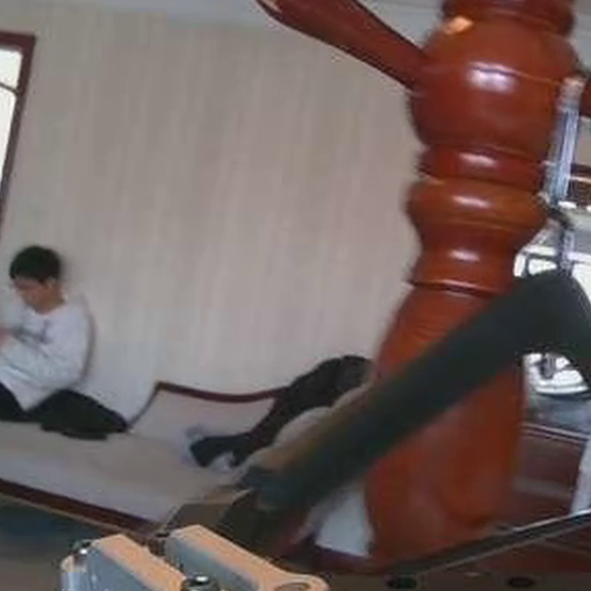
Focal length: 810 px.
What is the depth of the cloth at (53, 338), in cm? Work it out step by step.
Real size ≈ 51.2 cm
Endpoints: (10, 392), (82, 303)
Size in pixels = sqrt((82 - 10)^2 + (392 - 303)^2) = 114 px
Depth = focal length * real size / size in pixels = 810 * 51.2 / 114 = 363.8 cm
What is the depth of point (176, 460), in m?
3.324
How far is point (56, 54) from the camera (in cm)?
382.9
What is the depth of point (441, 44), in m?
0.385
